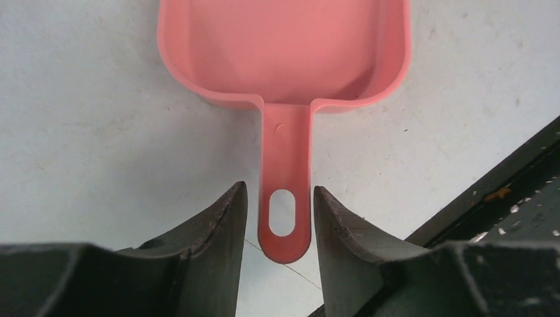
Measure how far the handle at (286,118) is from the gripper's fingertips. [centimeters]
3.9 cm in a straight line.
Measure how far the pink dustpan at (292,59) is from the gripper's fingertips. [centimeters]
8.8 cm in a straight line.
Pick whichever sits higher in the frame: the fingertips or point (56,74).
Point (56,74) is higher in the frame.
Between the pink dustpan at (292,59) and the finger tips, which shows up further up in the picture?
In the picture, the pink dustpan at (292,59) appears further up.
